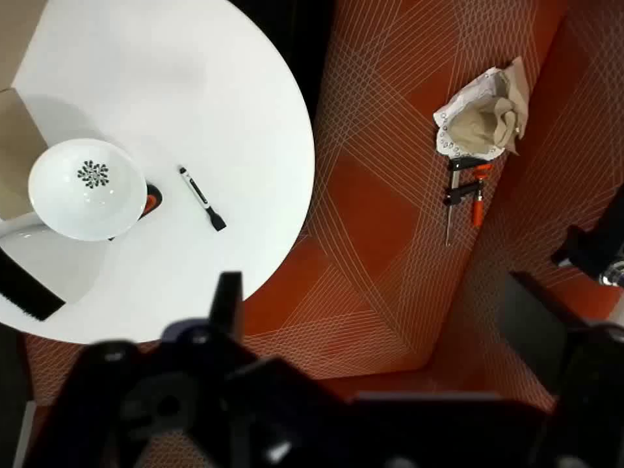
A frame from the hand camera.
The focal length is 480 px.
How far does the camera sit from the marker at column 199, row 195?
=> 0.745 m.
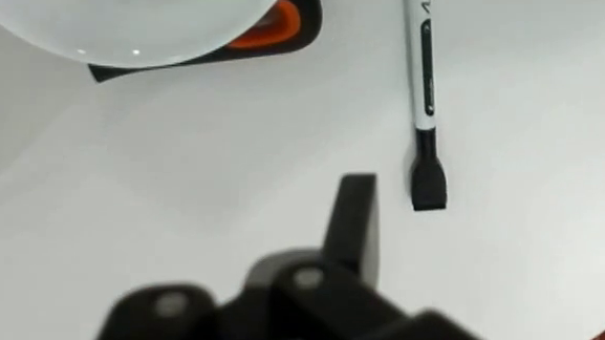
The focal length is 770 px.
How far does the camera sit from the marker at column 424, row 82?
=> 0.375 m.
